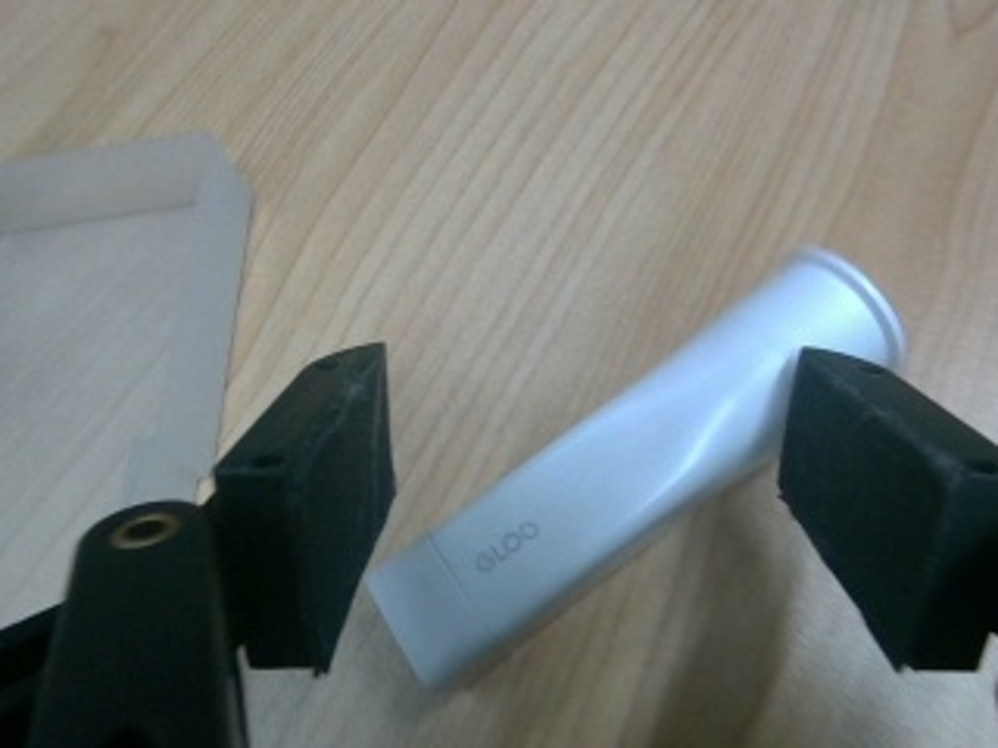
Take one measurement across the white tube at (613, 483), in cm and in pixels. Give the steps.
Physical span ≈ 9.0 cm
Edge pixels: (401, 643), (875, 287)
Span in pixels = √((875 - 401)² + (643 - 287)²) = 593 px
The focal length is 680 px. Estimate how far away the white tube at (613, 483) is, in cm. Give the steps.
Distance = focal length · physical span / span in pixels = 680 · 9.0 / 593 = 10.3 cm
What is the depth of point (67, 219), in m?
0.166
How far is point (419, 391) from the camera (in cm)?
13.5
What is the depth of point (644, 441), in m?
0.109
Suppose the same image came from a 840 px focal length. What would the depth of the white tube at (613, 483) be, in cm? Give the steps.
Distance = focal length · physical span / span in pixels = 840 · 9.0 / 593 = 12.7 cm
